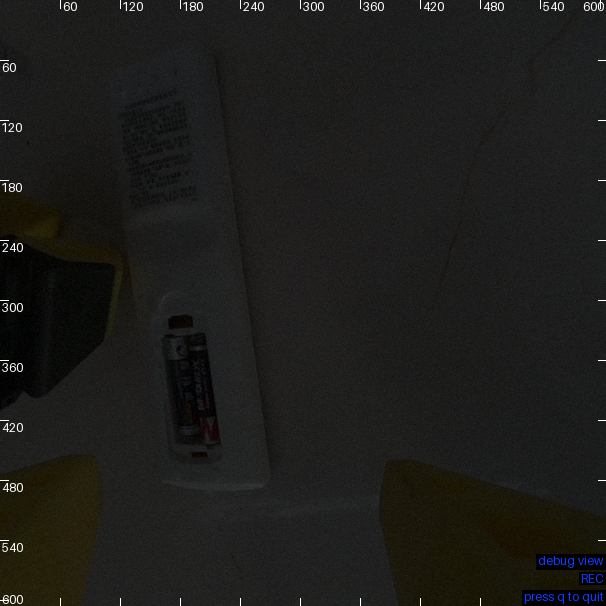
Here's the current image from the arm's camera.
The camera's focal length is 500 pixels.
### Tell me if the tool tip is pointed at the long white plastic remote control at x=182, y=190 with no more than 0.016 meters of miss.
No

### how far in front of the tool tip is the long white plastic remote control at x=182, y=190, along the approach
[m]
About 0.12 meters

